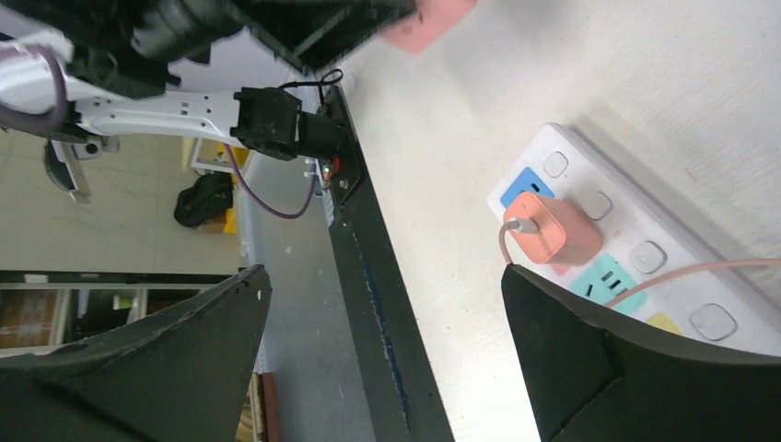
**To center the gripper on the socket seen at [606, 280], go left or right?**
right

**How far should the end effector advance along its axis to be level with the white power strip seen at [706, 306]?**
0.6 centimetres

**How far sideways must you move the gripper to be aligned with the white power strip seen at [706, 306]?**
right 15.4 centimetres

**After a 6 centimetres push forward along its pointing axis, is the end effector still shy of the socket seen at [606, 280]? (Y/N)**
N

